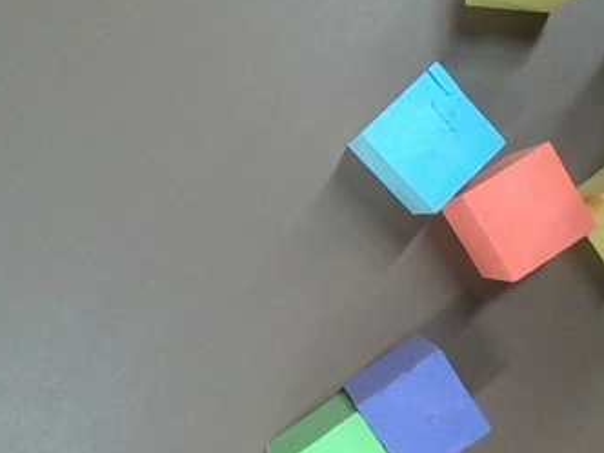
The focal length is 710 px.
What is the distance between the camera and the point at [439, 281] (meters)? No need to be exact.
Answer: 0.45
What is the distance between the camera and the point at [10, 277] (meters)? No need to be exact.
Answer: 0.44
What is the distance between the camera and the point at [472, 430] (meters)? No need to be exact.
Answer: 0.39
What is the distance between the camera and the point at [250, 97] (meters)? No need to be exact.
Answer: 0.45
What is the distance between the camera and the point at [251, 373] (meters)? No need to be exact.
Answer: 0.45
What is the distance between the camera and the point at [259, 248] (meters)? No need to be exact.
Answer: 0.45
